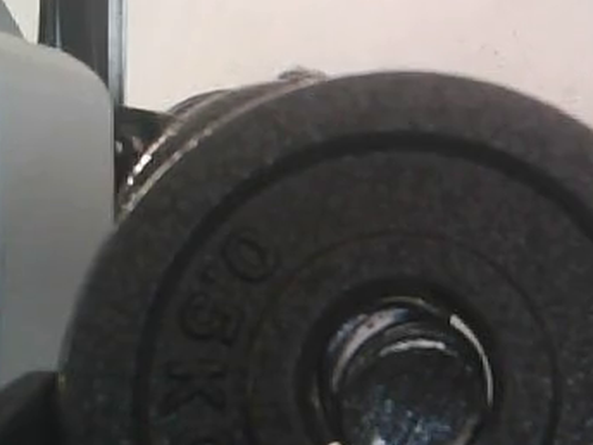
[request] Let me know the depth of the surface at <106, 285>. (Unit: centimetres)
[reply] 9.9 cm.
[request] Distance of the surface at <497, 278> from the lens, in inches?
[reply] Somewhere near 3.8 in.
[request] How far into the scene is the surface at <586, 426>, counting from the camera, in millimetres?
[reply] Estimated at 95 mm.
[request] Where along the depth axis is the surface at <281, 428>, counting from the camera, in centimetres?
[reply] 9.6 cm or so.
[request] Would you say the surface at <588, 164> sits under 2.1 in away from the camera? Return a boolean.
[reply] False
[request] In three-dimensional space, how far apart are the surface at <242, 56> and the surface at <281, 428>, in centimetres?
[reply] Around 36.3 cm.
